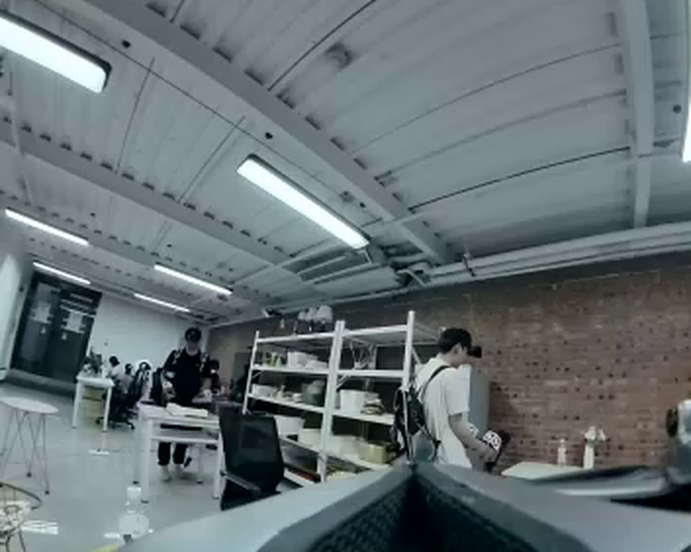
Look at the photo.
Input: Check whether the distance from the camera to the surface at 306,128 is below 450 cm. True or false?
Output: True
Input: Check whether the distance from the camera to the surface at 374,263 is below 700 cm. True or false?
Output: True
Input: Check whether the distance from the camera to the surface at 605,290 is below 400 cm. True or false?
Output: True
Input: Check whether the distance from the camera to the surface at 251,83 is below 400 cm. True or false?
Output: True
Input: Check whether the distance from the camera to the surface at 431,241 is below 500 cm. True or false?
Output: True
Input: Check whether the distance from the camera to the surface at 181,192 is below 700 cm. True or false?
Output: True
